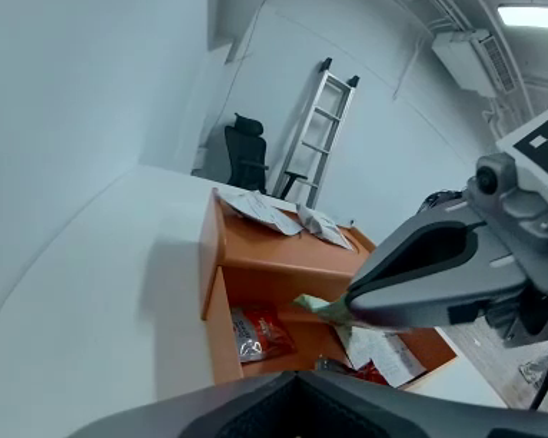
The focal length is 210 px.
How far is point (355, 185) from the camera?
282.2 centimetres

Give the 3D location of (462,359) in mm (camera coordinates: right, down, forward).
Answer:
(318, 223, 231)

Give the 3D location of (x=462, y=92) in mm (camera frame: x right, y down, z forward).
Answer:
(2880, -2206, 2579)

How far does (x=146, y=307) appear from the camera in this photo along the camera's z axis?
0.573 feet

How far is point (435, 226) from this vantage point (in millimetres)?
127

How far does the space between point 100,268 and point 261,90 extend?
233.6 cm

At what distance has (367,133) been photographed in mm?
2566

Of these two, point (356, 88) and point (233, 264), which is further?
point (356, 88)

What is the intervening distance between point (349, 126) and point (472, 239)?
2749 mm

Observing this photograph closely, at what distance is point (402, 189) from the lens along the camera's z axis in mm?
3043

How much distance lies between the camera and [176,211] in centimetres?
37.5

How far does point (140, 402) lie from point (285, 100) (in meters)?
2.515

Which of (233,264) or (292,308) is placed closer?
(233,264)

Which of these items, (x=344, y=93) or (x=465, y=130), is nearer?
(x=344, y=93)

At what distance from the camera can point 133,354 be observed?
129mm

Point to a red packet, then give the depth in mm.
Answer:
(259,332), 176 mm

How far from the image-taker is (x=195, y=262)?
26.2 cm

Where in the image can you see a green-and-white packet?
(312, 309)

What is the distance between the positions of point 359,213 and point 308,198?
1.011 meters
